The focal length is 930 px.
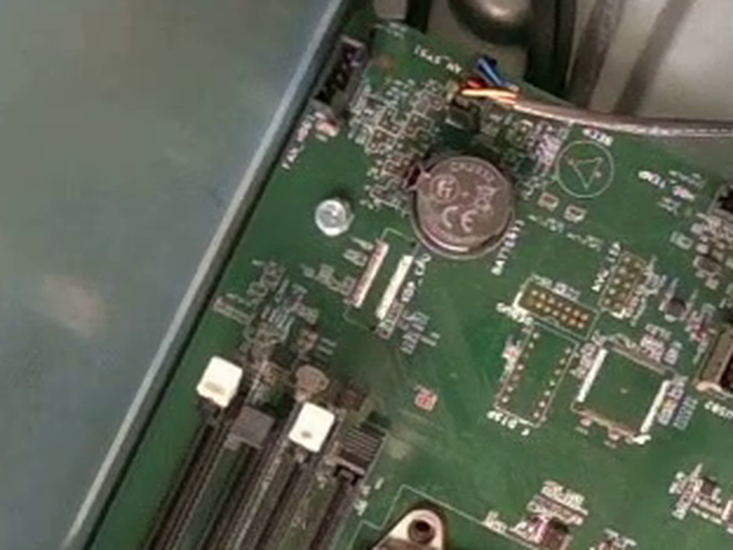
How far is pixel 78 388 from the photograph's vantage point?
0.167 meters

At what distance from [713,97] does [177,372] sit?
13.8 centimetres

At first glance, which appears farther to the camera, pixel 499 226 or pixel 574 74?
pixel 574 74

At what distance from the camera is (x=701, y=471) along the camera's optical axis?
19.3cm

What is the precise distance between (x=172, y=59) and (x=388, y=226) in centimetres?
7.5

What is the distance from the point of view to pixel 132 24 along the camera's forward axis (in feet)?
0.407

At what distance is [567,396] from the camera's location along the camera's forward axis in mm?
197

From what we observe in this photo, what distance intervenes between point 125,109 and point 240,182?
0.217 ft

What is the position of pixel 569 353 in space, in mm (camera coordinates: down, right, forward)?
(17, 44, 198)

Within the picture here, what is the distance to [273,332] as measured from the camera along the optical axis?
20.5 cm

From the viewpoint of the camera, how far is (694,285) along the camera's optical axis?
196mm

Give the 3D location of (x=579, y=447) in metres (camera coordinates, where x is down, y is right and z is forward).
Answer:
(0.037, 0.046, 0.196)

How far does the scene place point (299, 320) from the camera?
0.205 metres

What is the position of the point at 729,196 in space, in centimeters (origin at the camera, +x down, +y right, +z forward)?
(-1.7, 7.7, 19.2)

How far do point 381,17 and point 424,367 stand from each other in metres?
0.077

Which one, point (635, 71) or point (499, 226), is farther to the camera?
point (635, 71)

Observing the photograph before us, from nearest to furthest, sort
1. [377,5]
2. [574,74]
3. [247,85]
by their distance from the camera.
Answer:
[247,85] < [377,5] < [574,74]

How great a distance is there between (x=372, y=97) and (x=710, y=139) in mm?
78

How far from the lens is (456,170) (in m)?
0.197

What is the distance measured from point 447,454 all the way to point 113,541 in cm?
7.5

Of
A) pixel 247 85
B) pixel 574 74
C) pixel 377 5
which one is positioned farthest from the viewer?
pixel 574 74

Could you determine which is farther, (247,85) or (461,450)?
(461,450)

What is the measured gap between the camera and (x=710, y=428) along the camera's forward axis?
0.194 meters
